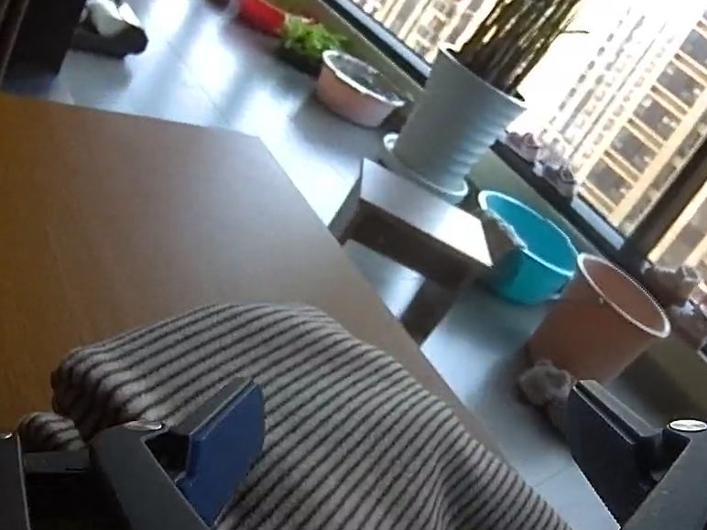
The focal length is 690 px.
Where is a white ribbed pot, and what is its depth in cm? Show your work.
Position in the image: (458, 116)
Endpoints: (415, 106), (484, 154)
Apparent span = √((484 - 415)² + (154 - 106)²) = 84 px
True span ≈ 25.6 cm
Distance from the camera = focal length · true span / apparent span = 690 · 25.6 / 84 = 210.3 cm
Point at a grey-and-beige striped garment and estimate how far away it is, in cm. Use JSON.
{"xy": [366, 480], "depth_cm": 17.9}
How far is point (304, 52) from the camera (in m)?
2.542
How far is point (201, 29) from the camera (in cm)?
236.4
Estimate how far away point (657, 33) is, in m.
2.025
